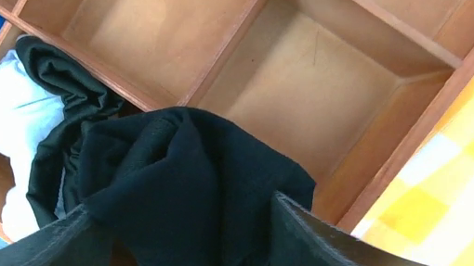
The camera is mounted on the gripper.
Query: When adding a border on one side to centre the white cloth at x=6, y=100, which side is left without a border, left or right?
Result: right
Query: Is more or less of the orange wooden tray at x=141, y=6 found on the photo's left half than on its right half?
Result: more
